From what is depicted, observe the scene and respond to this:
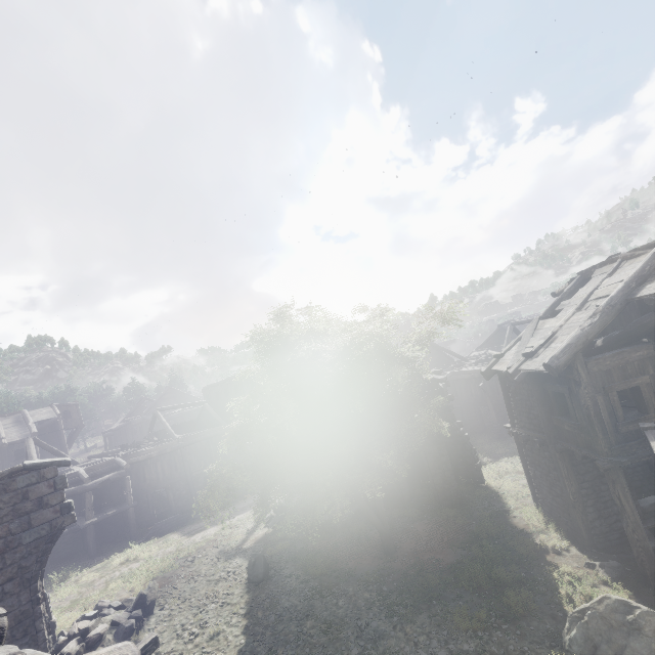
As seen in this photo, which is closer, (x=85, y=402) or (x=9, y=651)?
(x=9, y=651)

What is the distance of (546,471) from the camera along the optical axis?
13062 millimetres

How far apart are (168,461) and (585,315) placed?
29745mm

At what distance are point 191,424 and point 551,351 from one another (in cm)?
3592

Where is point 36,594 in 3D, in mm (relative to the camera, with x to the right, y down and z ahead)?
(-8995, 8236, 10117)

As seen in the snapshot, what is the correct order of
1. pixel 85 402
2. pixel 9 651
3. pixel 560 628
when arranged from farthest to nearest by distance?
pixel 85 402 → pixel 560 628 → pixel 9 651

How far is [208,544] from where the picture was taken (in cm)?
1878

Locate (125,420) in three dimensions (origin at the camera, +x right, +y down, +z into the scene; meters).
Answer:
(-28.10, 12.88, 45.53)

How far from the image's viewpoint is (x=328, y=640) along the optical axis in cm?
1007

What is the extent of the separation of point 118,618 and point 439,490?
1485 centimetres

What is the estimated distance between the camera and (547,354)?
11508 millimetres

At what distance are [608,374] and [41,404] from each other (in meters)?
82.7

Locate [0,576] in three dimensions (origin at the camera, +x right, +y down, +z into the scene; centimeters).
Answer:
(-973, 742, 975)

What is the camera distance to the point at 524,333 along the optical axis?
1439 centimetres

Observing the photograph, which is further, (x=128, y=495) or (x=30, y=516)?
(x=128, y=495)

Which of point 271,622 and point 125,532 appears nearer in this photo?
point 271,622

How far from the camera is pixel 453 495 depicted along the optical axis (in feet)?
55.7

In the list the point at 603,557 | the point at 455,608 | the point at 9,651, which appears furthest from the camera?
the point at 603,557

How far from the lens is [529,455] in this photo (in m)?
14.0

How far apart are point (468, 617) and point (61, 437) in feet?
138

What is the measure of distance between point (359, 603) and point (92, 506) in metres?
19.6

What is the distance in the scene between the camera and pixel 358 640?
984cm

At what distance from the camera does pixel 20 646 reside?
9.65 metres
